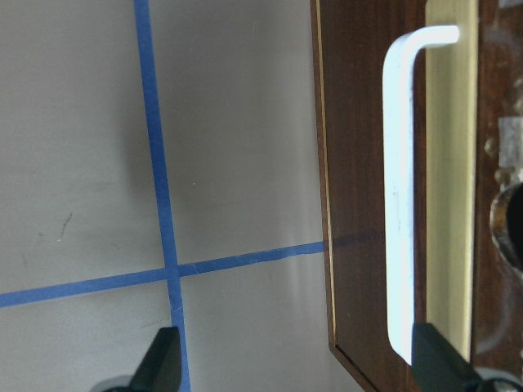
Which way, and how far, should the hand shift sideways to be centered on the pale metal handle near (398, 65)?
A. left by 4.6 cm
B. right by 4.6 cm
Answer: B.
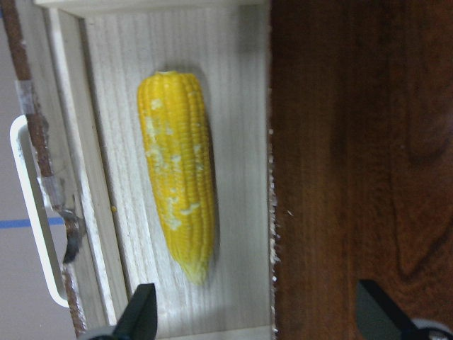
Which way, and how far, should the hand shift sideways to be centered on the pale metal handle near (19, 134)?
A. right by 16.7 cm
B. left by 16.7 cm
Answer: B.
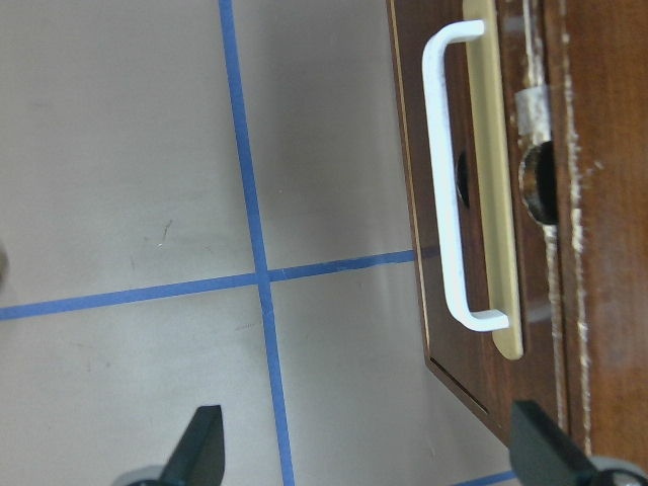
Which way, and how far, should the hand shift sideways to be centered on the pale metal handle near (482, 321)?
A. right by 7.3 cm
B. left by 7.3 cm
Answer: A.
